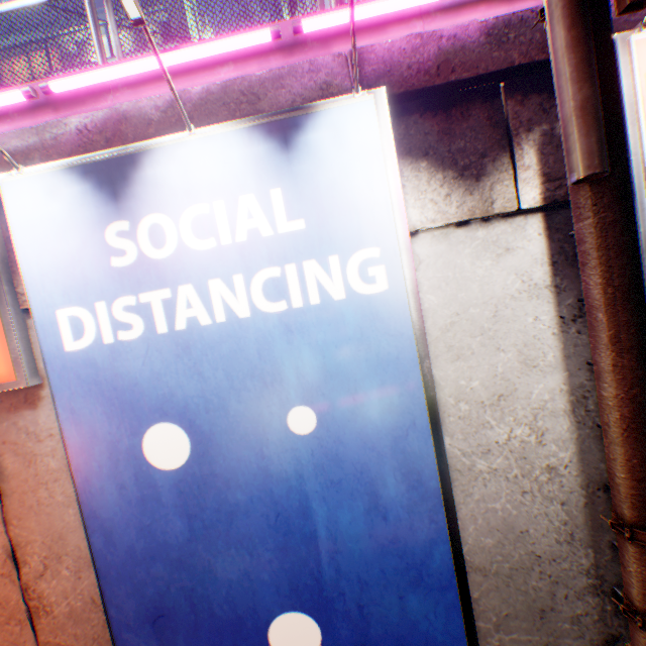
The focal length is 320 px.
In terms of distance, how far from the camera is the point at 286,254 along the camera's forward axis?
218 cm

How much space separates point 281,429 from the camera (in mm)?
2273

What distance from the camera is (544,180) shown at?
2656 millimetres

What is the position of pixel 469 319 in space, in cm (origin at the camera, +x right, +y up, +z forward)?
(128, 3, 281)

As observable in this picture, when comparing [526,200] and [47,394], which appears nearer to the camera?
[526,200]

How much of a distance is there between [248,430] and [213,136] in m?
2.01

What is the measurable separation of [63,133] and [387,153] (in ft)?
8.72

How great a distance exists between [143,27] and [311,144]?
1.06 m

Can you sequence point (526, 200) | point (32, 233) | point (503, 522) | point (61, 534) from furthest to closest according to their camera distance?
point (61, 534)
point (503, 522)
point (526, 200)
point (32, 233)

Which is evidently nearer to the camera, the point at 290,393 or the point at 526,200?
the point at 290,393

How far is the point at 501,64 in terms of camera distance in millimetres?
2463

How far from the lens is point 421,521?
2.27 metres

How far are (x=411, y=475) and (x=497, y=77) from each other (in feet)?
10.2

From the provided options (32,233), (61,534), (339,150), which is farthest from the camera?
(61,534)

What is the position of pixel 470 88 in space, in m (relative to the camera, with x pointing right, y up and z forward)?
(1.21, 1.92, 2.64)

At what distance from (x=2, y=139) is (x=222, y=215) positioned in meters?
2.20

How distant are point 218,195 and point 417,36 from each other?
6.49 ft

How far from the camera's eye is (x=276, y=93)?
8.39 ft

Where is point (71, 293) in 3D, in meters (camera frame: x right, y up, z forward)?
(-1.77, 0.21, 2.27)

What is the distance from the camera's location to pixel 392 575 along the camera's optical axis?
2.31 meters

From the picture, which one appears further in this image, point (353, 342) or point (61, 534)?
point (61, 534)

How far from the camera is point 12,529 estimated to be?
317 cm

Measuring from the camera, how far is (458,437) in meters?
2.91
